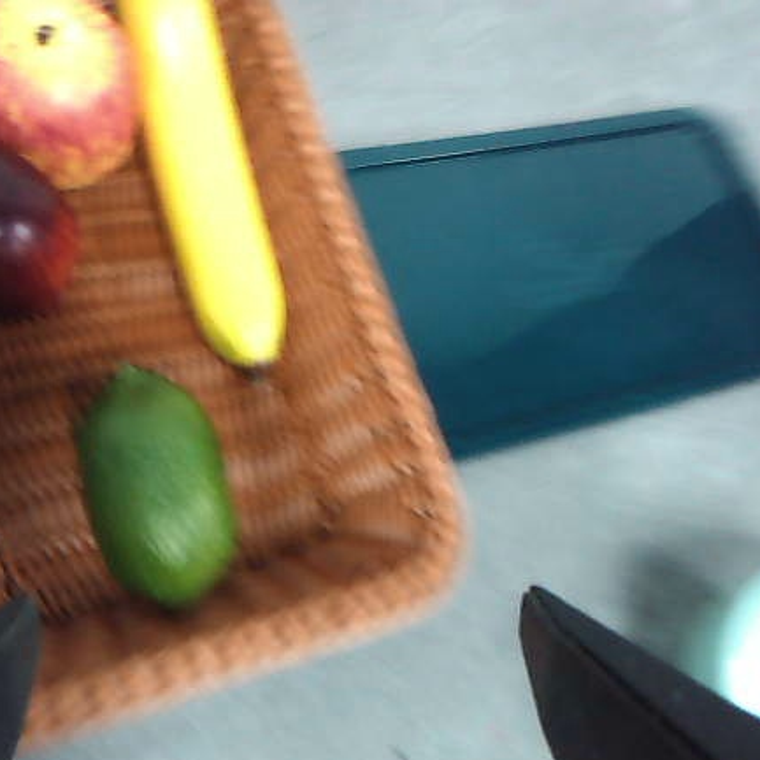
<question>With y measured downward from the top of the image, whose center has the higher y number, the avocado or the red apple?</question>
<answer>the avocado</answer>
<question>Swinging the camera left or right: which one points it more away from the dark tray located at (571, 264)?</question>
<answer>left</answer>
